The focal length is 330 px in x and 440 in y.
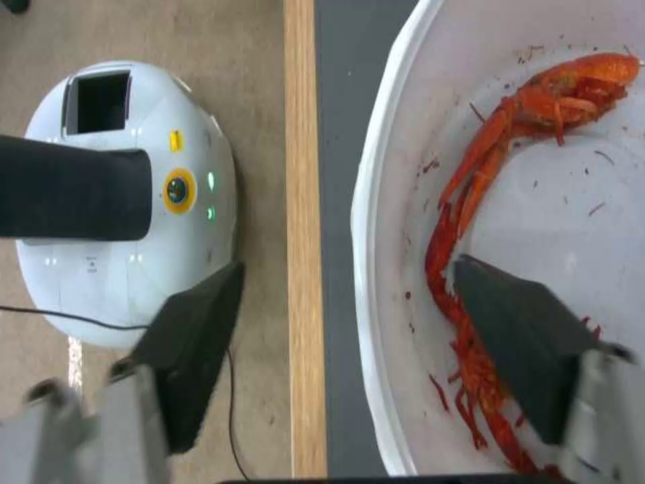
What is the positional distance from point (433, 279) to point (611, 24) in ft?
0.454

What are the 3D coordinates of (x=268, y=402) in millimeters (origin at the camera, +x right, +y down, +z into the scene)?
(-181, 387, 1047)

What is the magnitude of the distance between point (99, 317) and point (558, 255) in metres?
0.975

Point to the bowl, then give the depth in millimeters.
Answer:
(537, 215), 191 millimeters

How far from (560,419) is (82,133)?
111.1 cm

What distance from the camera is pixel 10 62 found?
1218 mm

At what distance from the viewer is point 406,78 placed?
0.388 ft

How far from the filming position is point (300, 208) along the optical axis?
218 millimetres

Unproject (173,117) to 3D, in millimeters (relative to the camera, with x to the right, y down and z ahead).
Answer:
(-385, -240, 827)

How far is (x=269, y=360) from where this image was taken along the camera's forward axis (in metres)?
1.050

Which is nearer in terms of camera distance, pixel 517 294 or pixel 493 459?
pixel 517 294

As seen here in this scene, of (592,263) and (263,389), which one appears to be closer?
(592,263)

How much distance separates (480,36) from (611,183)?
0.103 m

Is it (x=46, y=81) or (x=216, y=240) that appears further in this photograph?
(x=46, y=81)

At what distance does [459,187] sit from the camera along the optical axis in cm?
18.9

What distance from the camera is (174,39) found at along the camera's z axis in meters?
1.112

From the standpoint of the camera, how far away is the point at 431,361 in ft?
0.651

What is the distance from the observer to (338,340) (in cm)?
20.8
